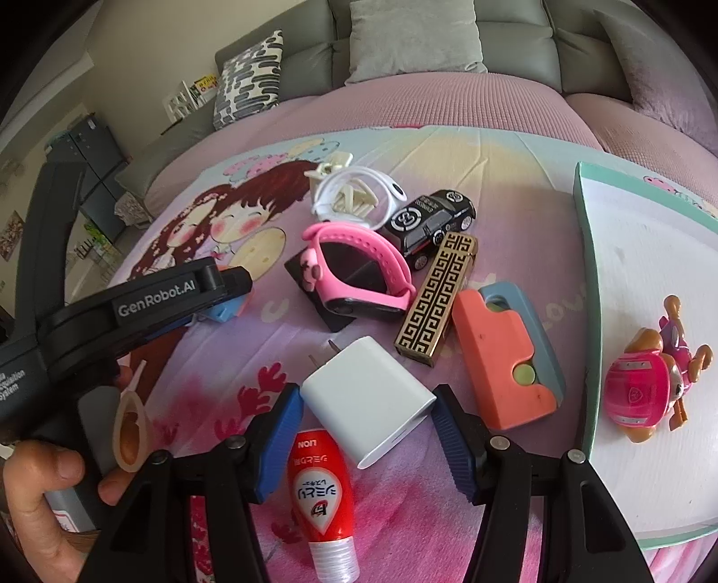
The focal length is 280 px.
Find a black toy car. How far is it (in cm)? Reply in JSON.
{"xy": [428, 222], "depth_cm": 15.2}
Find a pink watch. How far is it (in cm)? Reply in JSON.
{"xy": [359, 273], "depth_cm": 14.4}
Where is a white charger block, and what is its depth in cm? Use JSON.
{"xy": [365, 399], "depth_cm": 10.3}
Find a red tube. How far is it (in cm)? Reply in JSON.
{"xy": [321, 498], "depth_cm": 9.5}
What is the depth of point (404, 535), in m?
0.089
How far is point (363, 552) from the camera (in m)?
0.088
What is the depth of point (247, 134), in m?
0.639
